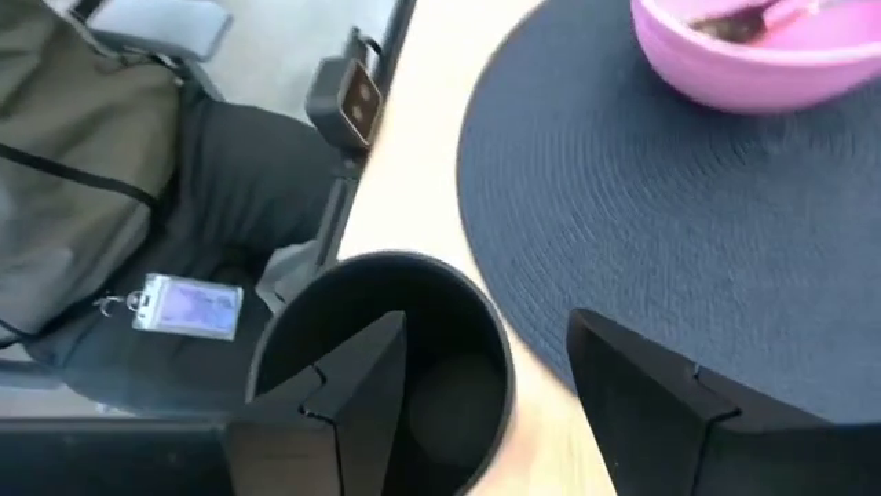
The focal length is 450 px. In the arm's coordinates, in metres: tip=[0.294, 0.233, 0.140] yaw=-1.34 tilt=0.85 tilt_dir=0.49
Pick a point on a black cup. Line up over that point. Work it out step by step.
Black cup: at (457, 400)
Going straight down, the gripper lands at: (538, 401)
Offset right in the image ~ -0.043 m
Offset up in the image ~ 0.002 m
Image right, in the arm's axes = (cos(yaw), sin(yaw)) = (cos(-1.34), sin(-1.34)) = (0.229, -0.973)
Image up, in the arm's axes = (-sin(yaw), cos(yaw)) = (0.973, 0.229)
Move = offset right * image right + offset up * image up = -0.043 * (0.229, -0.973) + 0.002 * (0.973, 0.229) = (-0.008, 0.042) m
Target = tip + move = (0.294, 0.233) + (-0.008, 0.042) = (0.286, 0.275) m
Length of the move = sqrt((-0.008)**2 + 0.042**2) = 0.043 m
Lined up to begin with (within 0.02 m)? 0.043 >= 0.02, so no
